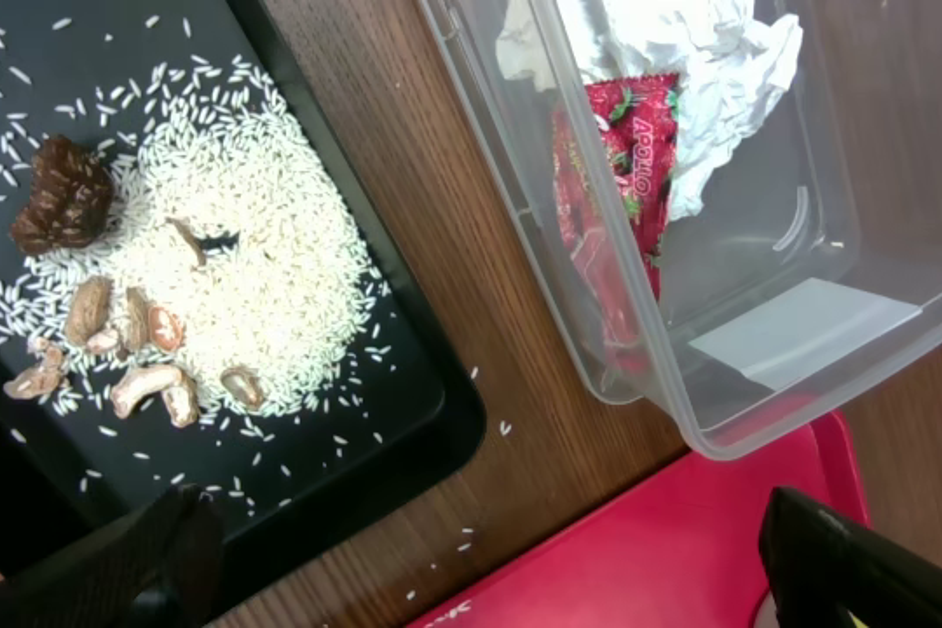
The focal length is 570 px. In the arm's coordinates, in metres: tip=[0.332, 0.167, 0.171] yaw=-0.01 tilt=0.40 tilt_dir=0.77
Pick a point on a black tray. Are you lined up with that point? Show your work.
Black tray: pixel (11, 482)
Going straight down, the gripper lands at: (379, 320)
Error right in the image ≈ -0.150 m
Error up in the image ≈ -0.060 m
Image right, in the arm's axes = (cos(yaw), sin(yaw)) = (cos(-0.01), sin(-0.01)) = (1.000, -0.010)
Image up, in the arm's axes = (-sin(yaw), cos(yaw)) = (0.010, 1.000)
Move = error right × image right + error up × image up = -0.150 × (1.000, -0.010) + (-0.060) × (0.010, 1.000) = (-0.151, -0.058) m
Target = tip + move = (0.332, 0.167) + (-0.151, -0.058) = (0.181, 0.109) m
Length of the move = √((-0.151)² + (-0.058)²) = 0.162 m
Lined up (within 0.02 m)? 0.162 ≥ 0.02, so no
